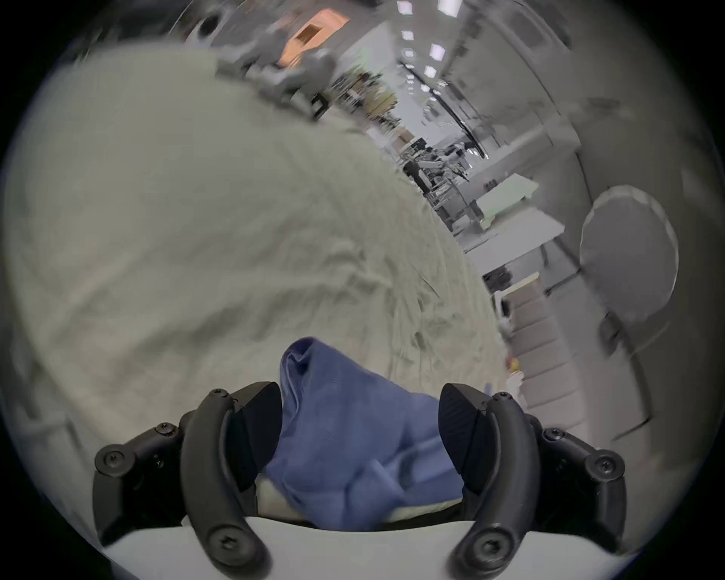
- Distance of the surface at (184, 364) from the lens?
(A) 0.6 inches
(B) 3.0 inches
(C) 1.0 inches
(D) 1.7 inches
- B
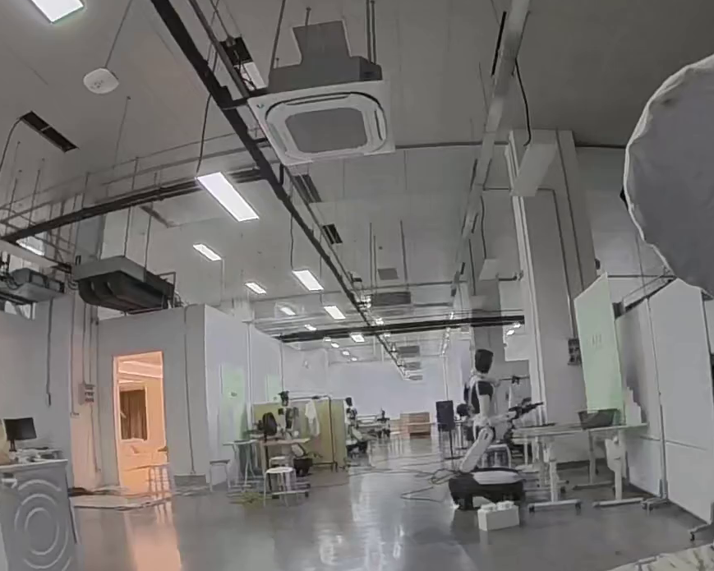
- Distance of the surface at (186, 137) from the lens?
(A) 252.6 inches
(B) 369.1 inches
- A
